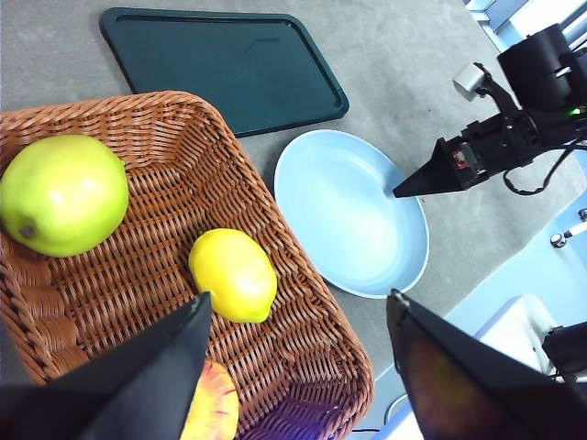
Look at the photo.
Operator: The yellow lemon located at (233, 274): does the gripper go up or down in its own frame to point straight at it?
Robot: down
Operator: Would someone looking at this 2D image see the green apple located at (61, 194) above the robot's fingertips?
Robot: yes
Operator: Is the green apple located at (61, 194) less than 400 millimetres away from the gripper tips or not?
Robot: yes
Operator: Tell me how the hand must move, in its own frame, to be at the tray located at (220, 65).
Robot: 89 millimetres to the left, 71 millimetres up, 384 millimetres forward
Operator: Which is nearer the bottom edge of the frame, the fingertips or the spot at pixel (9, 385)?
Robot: the spot at pixel (9, 385)
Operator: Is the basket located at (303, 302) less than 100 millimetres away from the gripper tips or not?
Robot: no
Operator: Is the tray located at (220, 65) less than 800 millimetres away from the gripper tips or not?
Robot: yes
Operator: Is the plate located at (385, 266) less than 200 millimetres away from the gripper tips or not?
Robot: no
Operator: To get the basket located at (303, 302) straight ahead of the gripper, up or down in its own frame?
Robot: down
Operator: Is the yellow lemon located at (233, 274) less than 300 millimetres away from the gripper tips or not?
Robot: yes
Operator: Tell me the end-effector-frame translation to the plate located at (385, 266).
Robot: 95 millimetres to the right, 139 millimetres down, 303 millimetres forward
